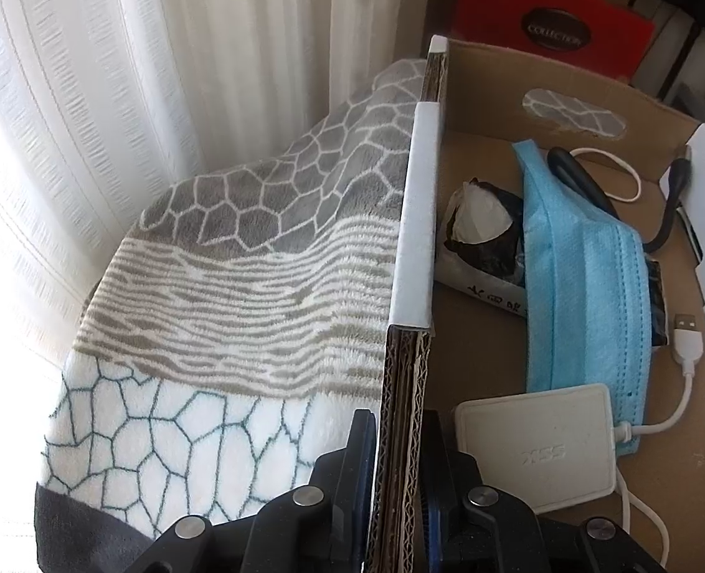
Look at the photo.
camera to the surface at [384, 565] longer than camera to the surface at [498, 359]? Write 1 for yes and 0 for no.
Answer: 0
camera to the surface at [547, 217] longer than camera to the surface at [348, 229]? Write 1 for yes and 0 for no.
Answer: 0
camera to the surface at [116, 424] longer than camera to the surface at [488, 351]? Write 1 for yes and 0 for no.
Answer: 1
What is the distance between the camera and the surface at [588, 339]? In centimetres, please. Roughly is fine.
Answer: 12 cm
